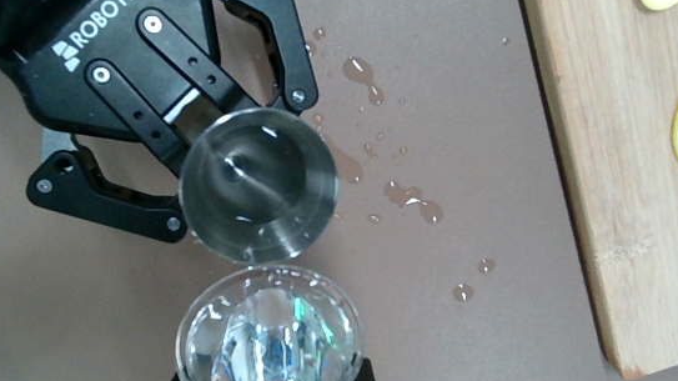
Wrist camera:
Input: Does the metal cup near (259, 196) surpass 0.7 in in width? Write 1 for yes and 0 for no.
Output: 1
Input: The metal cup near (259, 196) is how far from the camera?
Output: 14.0 cm
